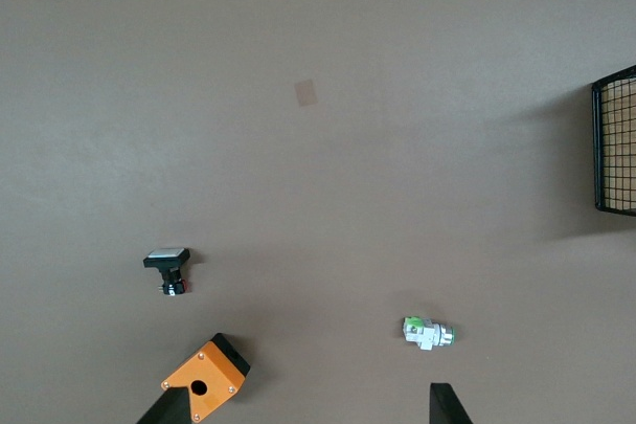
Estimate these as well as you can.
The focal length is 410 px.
Operator: Cutting a strip off one side of this photo to lose the white cap at (167, 267) but keep the green-tipped white button at (429, 332), which side should I cut, right or left?
Robot: left
Operator: If you counted objects on each side of the photo's vertical midline, which side's count, left or right, would leave out the green-tipped white button at (429, 332)?
Robot: left
Operator: Scanning the photo from top to bottom, do you reach the white cap at (167, 267) after the green-tipped white button at (429, 332)?
Robot: no
Operator: If the image is covered over from the bottom upward, is the white cap at (167, 267) hidden before the green-tipped white button at (429, 332)?
Robot: no
Operator: Would you be wrong to say the white cap at (167, 267) is in neither the centre nor the right of the picture?
Robot: no
Operator: Would the orange box at (206, 377) be left of centre in a horizontally flipped copy of this image?
Robot: no
